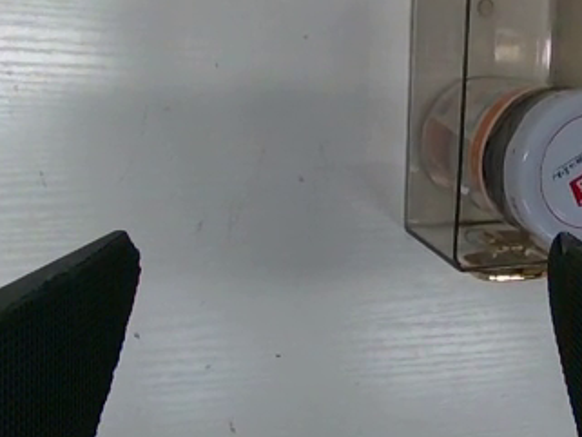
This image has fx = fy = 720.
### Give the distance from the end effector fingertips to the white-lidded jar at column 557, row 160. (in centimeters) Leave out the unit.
13.7

